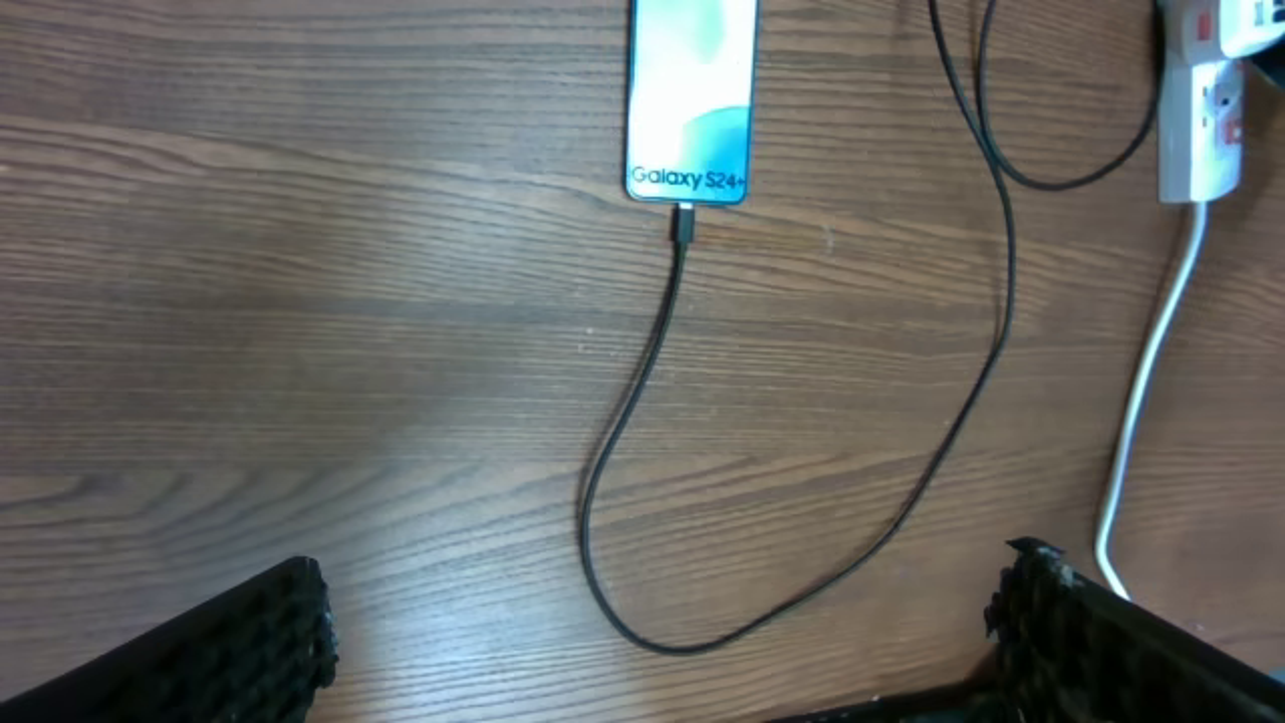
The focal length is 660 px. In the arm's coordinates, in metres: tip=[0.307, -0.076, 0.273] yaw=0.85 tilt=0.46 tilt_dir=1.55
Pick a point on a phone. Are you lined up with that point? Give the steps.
Phone: pixel (693, 33)
Spot straight below the gripper: (457, 341)
Gap right in the picture ≈ 0.131 m
Gap up in the picture ≈ 0.170 m
Picture right, in the arm's axes = (cos(yaw), sin(yaw)) = (cos(0.85), sin(0.85)) = (0.660, 0.751)
Picture up, in the arm's axes = (-sin(yaw), cos(yaw)) = (-0.751, 0.660)
Move = gap right · picture right + gap up · picture up = 0.131 · (0.660, 0.751) + 0.170 · (-0.751, 0.660) = (-0.041, 0.211) m
New position = tip + move = (0.307, -0.076) + (-0.041, 0.211) = (0.266, 0.135) m
Length of the move = √((-0.041)² + 0.211²) = 0.215 m
Lined up (within 0.02 m)? 0.215 ≥ 0.02, so no
